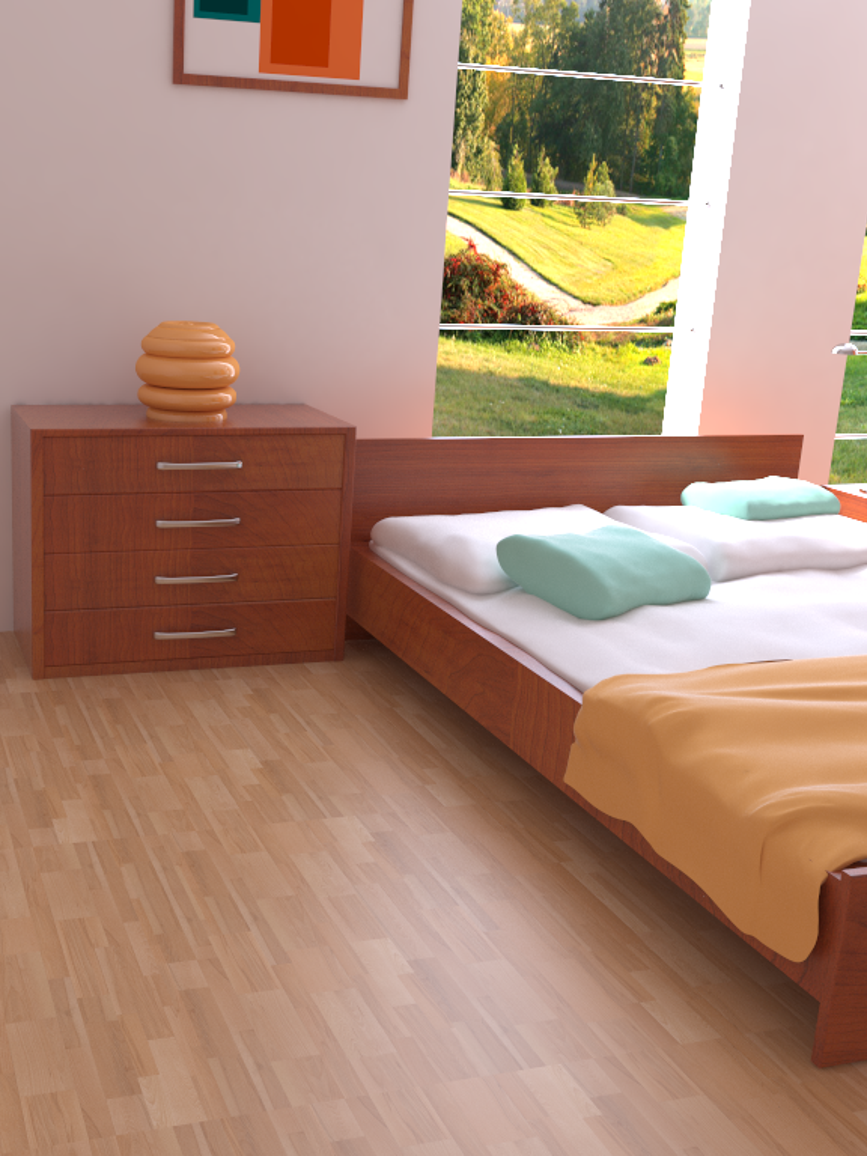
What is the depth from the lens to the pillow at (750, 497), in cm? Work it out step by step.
Edges: (680, 498), (837, 498)
Physical size parallel to the image plane ≈ 43.3 cm
Apparent size = 837 − 680 = 157 px
Focal length ≈ 1330 px
Distance = focal length × physical size ÷ apparent size = 1330 × 43.3 ÷ 157 = 366.8 cm
